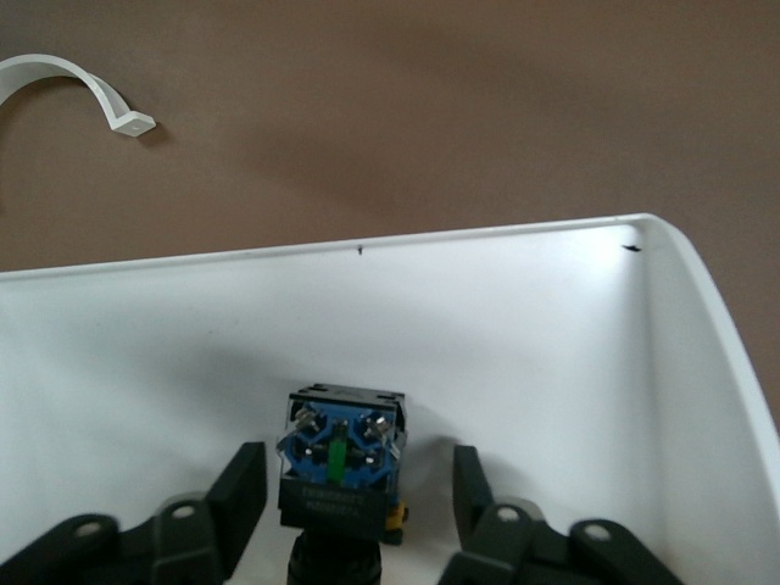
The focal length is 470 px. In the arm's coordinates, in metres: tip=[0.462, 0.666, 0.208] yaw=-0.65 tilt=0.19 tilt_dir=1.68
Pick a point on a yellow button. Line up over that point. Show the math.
Yellow button: pixel (340, 469)
Where the gripper would land: (362, 466)
Error right in the image: about -0.002 m
Error up in the image: about 0.007 m
Image right, in the arm's axes = (cos(yaw), sin(yaw)) = (cos(-0.65), sin(-0.65)) = (0.796, -0.605)
Image up, in the arm's axes = (-sin(yaw), cos(yaw)) = (0.605, 0.796)
Move = error right * image right + error up * image up = -0.002 * (0.796, -0.605) + 0.007 * (0.605, 0.796) = (0.003, 0.007) m
New position = tip + move = (0.462, 0.666) + (0.003, 0.007) = (0.465, 0.673) m
Distance to move = sqrt(0.003^2 + 0.007^2) = 0.008 m
Lined up before the move (within 0.02 m)? 0.008 < 0.02, so yes
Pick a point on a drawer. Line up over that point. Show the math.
Drawer: pixel (512, 317)
Where the gripper would land: (362, 466)
Error right in the image: about 0.053 m
Error up in the image: about 0.051 m
Image right, in the arm's axes = (cos(yaw), sin(yaw)) = (cos(-0.65), sin(-0.65)) = (0.796, -0.605)
Image up, in the arm's axes = (-sin(yaw), cos(yaw)) = (0.605, 0.796)
Move = error right * image right + error up * image up = 0.053 * (0.796, -0.605) + 0.051 * (0.605, 0.796) = (0.073, 0.009) m
New position = tip + move = (0.462, 0.666) + (0.073, 0.009) = (0.535, 0.675) m
Distance to move = sqrt(0.073^2 + 0.009^2) = 0.074 m
Lined up before the move (within 0.02 m)? 0.074 >= 0.02, so no
